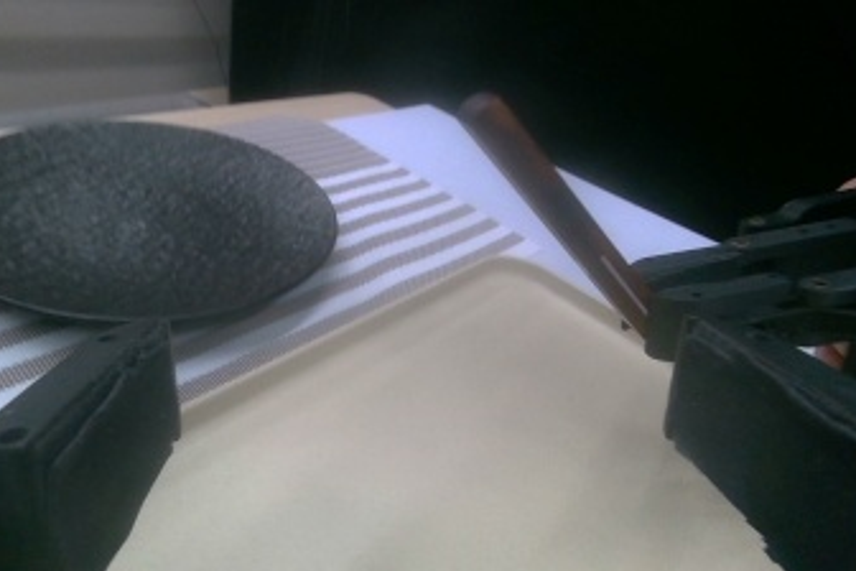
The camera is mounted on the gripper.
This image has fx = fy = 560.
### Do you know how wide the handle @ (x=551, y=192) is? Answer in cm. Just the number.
1.1

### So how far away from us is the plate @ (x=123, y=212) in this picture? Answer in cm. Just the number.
31.3

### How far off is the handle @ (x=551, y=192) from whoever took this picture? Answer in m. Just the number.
0.150

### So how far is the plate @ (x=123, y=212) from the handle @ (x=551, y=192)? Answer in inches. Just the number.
9.8

